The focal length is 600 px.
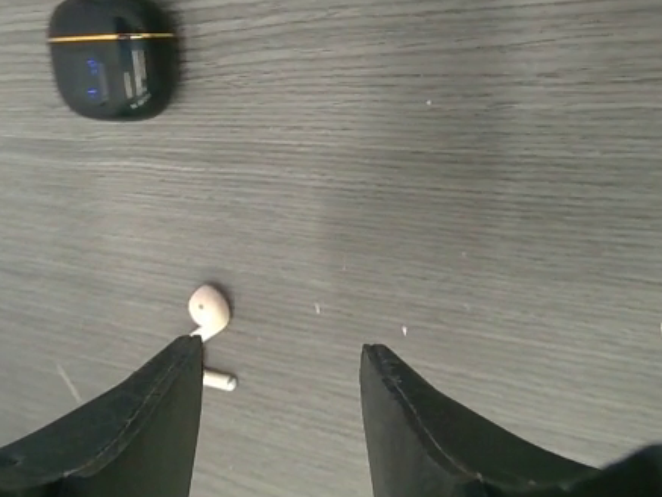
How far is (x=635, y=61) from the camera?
16.2 cm

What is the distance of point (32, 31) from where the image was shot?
0.248 metres

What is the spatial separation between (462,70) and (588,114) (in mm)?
37

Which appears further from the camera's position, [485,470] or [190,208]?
[190,208]

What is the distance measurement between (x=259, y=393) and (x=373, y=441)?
0.428 ft

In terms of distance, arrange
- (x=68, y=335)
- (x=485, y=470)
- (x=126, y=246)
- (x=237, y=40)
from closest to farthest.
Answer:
(x=485, y=470), (x=237, y=40), (x=126, y=246), (x=68, y=335)

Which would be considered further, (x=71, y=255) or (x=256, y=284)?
(x=71, y=255)

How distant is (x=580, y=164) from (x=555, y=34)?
36 millimetres

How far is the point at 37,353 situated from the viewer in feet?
1.027

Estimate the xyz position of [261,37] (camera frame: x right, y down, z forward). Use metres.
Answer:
(-0.024, -0.071, 0.204)

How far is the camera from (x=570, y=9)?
0.165m

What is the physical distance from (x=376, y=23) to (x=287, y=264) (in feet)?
0.293

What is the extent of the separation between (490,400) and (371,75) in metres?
0.116

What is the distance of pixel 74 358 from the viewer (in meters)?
0.299

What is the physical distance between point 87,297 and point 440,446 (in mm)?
240

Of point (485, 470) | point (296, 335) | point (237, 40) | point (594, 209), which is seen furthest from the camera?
point (296, 335)

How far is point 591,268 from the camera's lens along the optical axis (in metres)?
0.180

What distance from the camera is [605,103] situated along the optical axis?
167 mm

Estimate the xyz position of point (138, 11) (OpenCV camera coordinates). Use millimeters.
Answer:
(-66, -81, 203)

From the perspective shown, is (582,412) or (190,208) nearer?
(582,412)

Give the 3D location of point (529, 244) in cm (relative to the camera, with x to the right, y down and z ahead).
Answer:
(6.0, -0.1, 18.6)

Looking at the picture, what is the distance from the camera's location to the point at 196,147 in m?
0.228

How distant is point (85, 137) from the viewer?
251 millimetres
